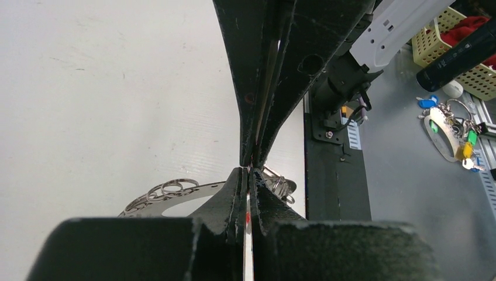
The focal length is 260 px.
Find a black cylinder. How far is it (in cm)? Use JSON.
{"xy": [474, 49], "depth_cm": 56.8}
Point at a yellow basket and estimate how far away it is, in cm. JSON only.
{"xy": [478, 79], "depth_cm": 68.8}
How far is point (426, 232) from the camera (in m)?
0.490
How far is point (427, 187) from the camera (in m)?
0.539
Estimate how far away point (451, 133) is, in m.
0.625
